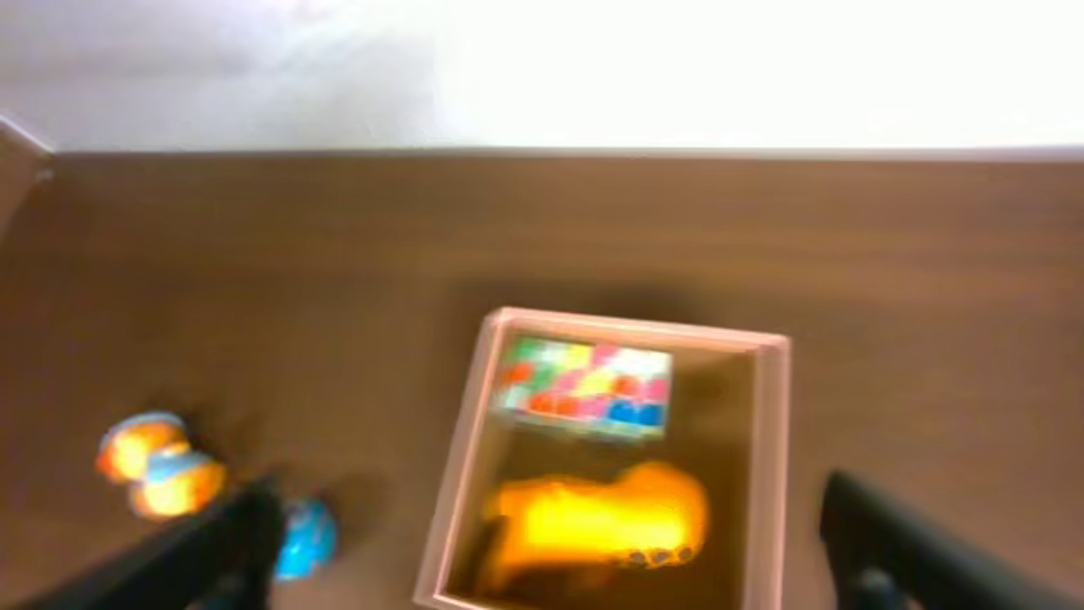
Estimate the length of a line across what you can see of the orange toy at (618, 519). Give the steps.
Physical span ≈ 14.0 cm
Opposite edges: (496, 537), (706, 507)
Apparent span = √((706 - 496)² + (537 - 507)²) = 212 px
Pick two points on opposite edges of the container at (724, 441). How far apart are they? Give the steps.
Physical span ≈ 20.2 cm
Opposite edges: (450, 457), (785, 472)
Apparent span = √((785 - 450)² + (472 - 457)²) = 335 px
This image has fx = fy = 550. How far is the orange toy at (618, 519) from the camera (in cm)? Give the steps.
Distance from the camera = focal length × physical span / apparent span = 550 × 14.0 / 212 = 36.3 cm
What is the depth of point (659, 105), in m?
0.49
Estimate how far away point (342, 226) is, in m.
0.58
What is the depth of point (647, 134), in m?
0.52
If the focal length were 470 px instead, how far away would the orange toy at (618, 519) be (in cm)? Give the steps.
Distance from the camera = focal length × physical span / apparent span = 470 × 14.0 / 212 = 31.0 cm
